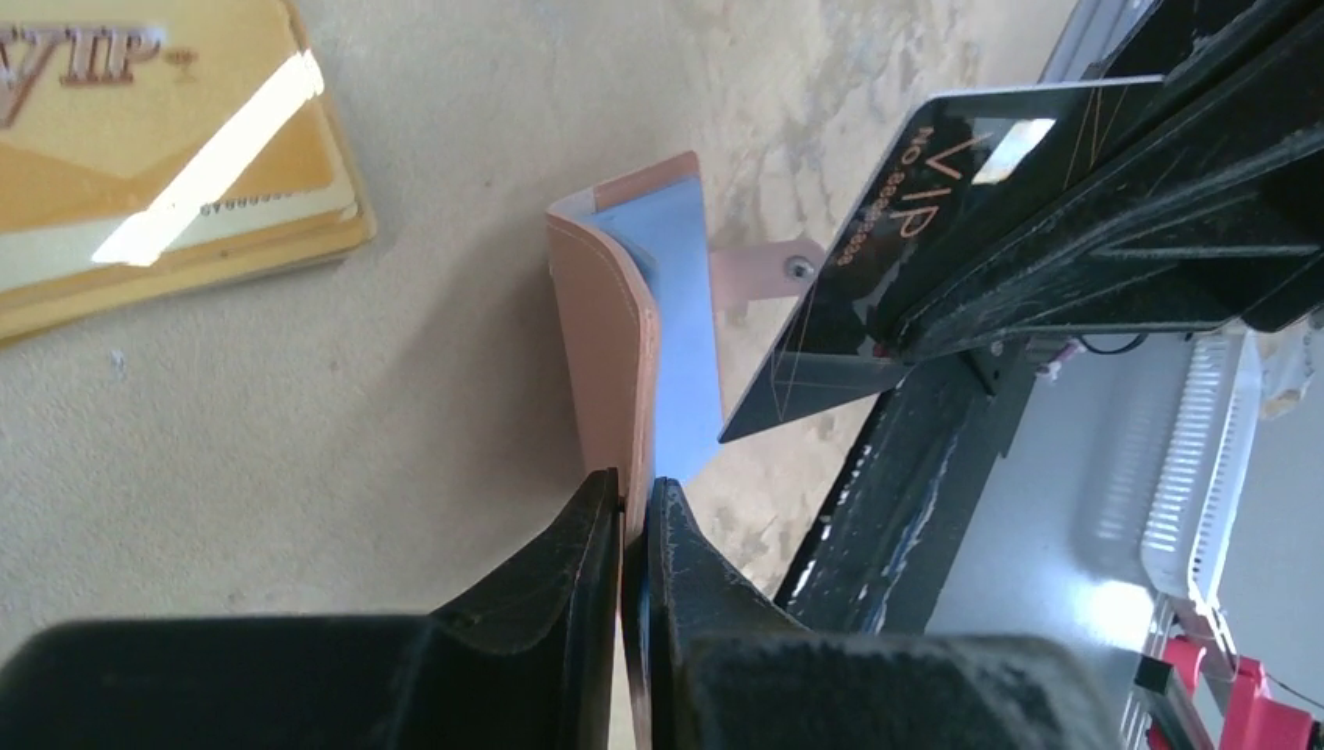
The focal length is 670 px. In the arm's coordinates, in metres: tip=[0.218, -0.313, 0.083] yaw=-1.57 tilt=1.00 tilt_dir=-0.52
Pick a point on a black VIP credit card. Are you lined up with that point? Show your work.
Black VIP credit card: at (990, 144)
Going straight down, the gripper lands at: (495, 454)
Offset right in the picture ≈ 0.013 m
Offset up in the picture ≈ 0.061 m
Picture right, in the arm's axes = (cos(yaw), sin(yaw)) = (cos(-1.57), sin(-1.57)) = (0.001, -1.000)
Picture up, in the arm's axes = (-sin(yaw), cos(yaw)) = (1.000, 0.001)
Move = offset right × picture right + offset up × picture up = 0.013 × (0.001, -1.000) + 0.061 × (1.000, 0.001) = (0.061, -0.013) m
Target = tip + move = (0.218, -0.313) + (0.061, -0.013) = (0.279, -0.326) m
Length of the move = √(0.061² + (-0.013)²) = 0.062 m
Lined up (within 0.02 m)? 0.062 ≥ 0.02, so no
